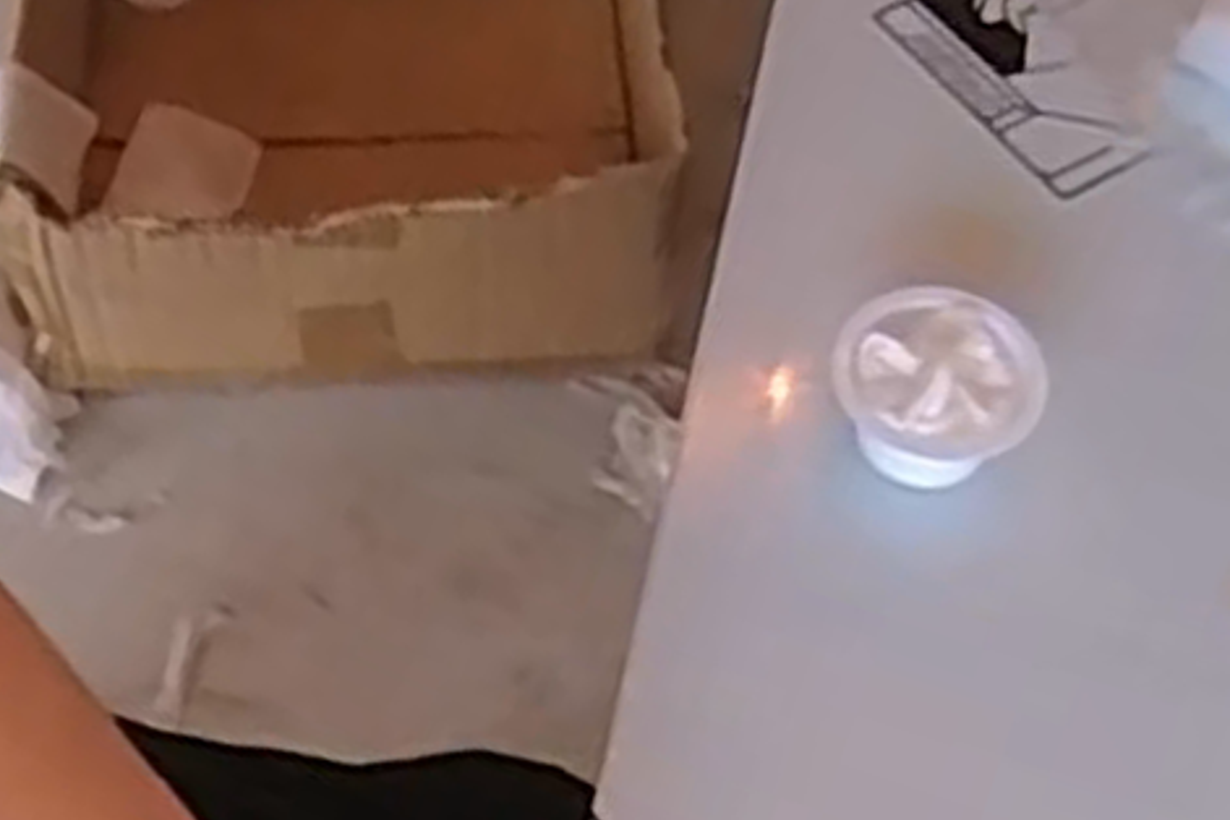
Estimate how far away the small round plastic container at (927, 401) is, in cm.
50.1
